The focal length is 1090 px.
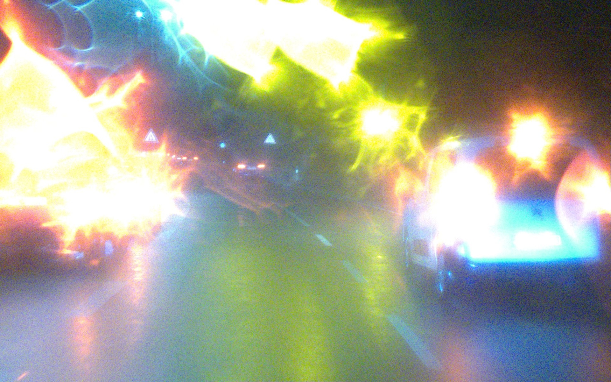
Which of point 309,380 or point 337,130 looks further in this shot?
point 337,130

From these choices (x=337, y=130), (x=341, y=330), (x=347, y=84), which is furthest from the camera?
(x=337, y=130)

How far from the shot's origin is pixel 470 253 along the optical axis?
10.9 m

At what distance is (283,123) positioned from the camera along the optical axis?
77337mm

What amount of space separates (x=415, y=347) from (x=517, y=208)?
7.90ft

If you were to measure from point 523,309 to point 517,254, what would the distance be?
55 cm

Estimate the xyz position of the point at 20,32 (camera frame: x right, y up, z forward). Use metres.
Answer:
(-7.52, 4.07, 28.94)

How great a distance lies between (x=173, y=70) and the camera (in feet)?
191

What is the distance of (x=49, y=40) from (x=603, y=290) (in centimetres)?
2136

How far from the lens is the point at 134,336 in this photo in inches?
381

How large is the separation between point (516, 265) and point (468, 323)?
2.46 ft

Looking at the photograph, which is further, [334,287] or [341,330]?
[334,287]

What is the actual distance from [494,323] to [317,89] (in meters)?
66.9

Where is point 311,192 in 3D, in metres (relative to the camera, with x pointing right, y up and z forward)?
(0.54, -0.35, 77.52)

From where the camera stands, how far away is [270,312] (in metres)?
11.3

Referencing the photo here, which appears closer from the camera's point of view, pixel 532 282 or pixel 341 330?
pixel 341 330

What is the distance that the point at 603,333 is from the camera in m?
10.9

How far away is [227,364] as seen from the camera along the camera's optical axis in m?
8.28

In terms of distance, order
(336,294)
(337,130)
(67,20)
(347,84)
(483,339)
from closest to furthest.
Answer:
(483,339)
(336,294)
(67,20)
(347,84)
(337,130)

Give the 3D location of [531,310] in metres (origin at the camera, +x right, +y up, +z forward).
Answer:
(2.28, -1.22, 10.86)

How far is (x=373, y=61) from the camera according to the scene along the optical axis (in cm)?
5189

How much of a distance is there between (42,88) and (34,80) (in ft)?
0.94

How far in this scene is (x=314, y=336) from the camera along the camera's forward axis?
967 cm
